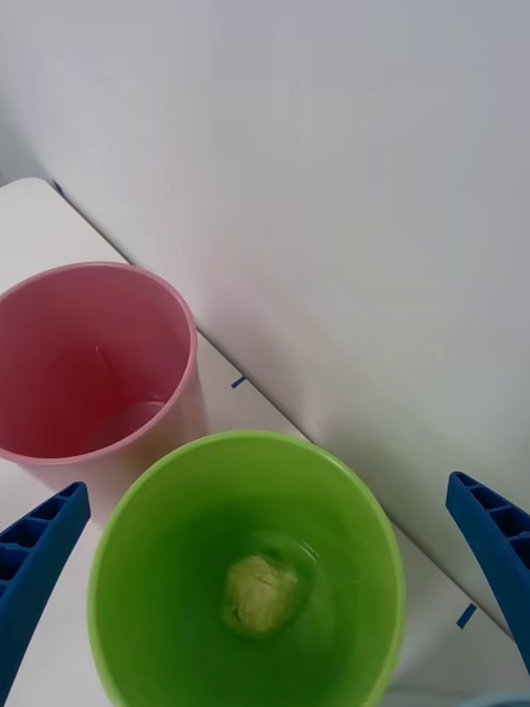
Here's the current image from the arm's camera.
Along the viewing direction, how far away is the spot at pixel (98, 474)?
31.4 centimetres.
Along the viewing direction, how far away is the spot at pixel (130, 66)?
40.1 centimetres.
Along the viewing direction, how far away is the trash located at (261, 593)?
41.4 centimetres.
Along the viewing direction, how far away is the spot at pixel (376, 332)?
34.7 centimetres.
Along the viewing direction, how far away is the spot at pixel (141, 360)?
47.2 centimetres.
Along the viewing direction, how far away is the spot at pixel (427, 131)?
22.9 centimetres.
